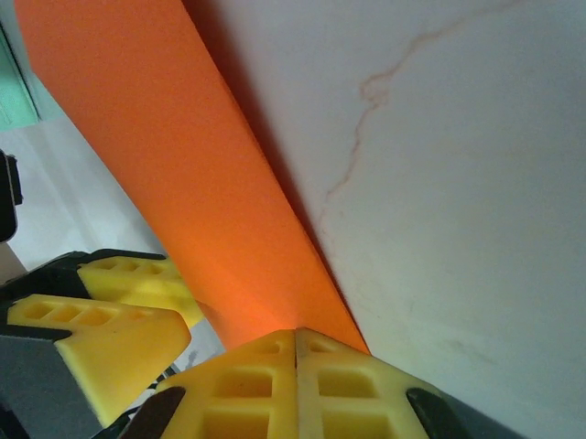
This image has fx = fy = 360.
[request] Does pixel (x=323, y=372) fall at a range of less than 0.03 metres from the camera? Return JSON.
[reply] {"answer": false}
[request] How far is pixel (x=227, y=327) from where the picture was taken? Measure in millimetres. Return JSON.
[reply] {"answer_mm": 144}
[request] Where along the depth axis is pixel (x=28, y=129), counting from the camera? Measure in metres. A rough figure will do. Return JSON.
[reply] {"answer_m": 0.61}
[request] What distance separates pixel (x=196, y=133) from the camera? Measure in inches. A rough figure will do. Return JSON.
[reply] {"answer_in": 3}
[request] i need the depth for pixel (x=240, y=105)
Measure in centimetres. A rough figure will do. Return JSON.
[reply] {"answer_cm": 7}
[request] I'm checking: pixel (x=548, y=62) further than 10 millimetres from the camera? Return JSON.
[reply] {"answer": true}
